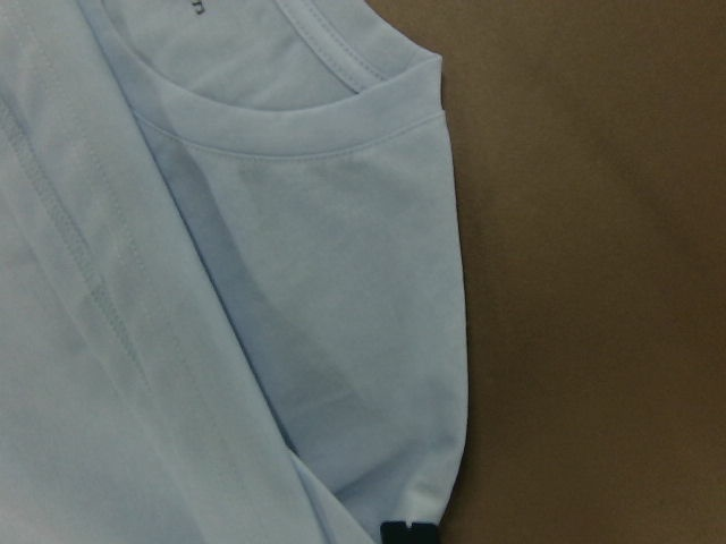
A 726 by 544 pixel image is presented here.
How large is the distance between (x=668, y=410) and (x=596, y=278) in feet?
0.154

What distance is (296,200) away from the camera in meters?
0.186

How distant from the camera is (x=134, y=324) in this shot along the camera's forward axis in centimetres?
19.5

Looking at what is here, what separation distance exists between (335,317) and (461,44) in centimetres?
10.3

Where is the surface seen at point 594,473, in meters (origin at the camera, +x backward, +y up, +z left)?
(-0.168, -0.065, -0.074)

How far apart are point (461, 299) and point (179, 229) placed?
0.346 feet

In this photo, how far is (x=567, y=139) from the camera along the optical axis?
0.172 meters

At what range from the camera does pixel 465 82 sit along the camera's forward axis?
17.8 centimetres

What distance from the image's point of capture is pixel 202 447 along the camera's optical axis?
0.620 feet

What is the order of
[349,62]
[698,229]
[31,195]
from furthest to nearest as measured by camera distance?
1. [31,195]
2. [349,62]
3. [698,229]

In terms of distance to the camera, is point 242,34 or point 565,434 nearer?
point 565,434

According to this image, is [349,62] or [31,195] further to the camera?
[31,195]

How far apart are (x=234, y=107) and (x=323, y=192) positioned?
47 mm

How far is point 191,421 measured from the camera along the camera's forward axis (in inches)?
7.48

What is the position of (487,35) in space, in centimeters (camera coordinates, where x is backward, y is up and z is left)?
(-17.7, 7.9, -4.1)

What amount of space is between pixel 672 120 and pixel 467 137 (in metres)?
0.064

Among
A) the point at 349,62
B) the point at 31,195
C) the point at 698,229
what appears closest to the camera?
the point at 698,229

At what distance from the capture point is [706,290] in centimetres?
16.4

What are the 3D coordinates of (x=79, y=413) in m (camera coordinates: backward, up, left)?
(-0.201, -0.055, 0.109)

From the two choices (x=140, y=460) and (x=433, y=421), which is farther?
(x=140, y=460)

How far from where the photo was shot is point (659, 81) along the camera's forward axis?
16.7cm

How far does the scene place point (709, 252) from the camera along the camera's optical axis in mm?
164

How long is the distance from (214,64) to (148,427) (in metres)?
0.137
